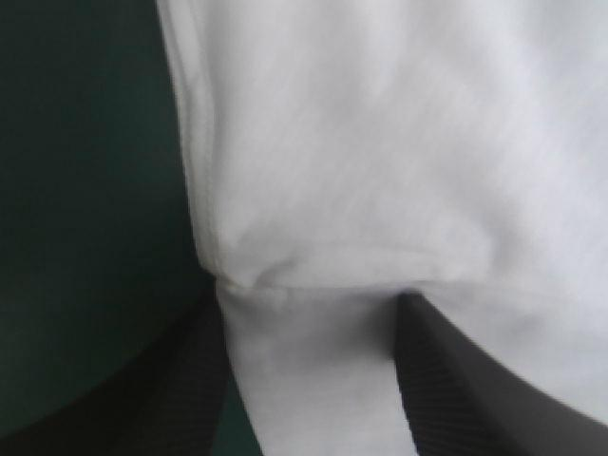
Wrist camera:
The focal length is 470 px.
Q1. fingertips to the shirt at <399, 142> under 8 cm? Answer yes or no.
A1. yes

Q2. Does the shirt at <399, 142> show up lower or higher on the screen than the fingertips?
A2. higher

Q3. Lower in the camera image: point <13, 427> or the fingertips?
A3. point <13, 427>

